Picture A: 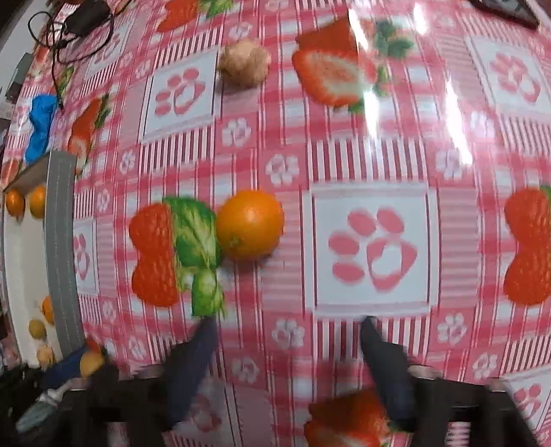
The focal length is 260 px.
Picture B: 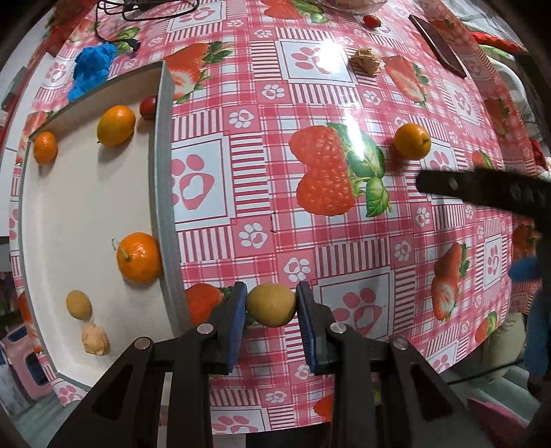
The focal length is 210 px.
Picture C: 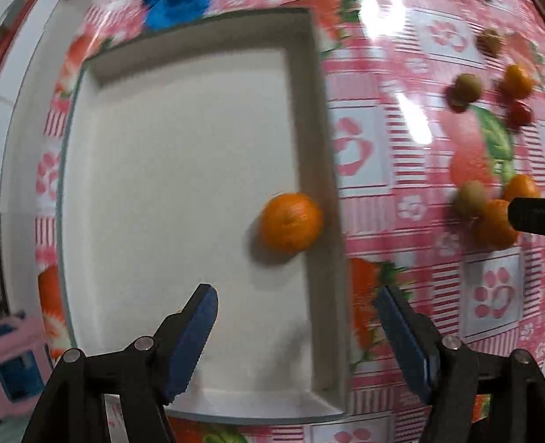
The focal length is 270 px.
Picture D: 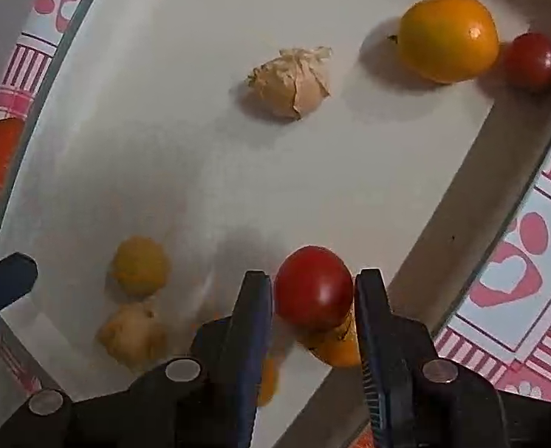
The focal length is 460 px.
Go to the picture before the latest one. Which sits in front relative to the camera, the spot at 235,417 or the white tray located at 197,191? the spot at 235,417
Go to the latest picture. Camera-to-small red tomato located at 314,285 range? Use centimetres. 14.3 cm
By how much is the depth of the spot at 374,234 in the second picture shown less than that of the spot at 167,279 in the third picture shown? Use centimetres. 4.4 cm
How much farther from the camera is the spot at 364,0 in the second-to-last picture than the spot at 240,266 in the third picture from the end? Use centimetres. 5.1 cm
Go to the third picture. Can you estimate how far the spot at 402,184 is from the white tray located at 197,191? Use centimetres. 16.8 cm
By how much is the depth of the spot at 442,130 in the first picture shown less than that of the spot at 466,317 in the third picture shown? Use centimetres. 3.6 cm
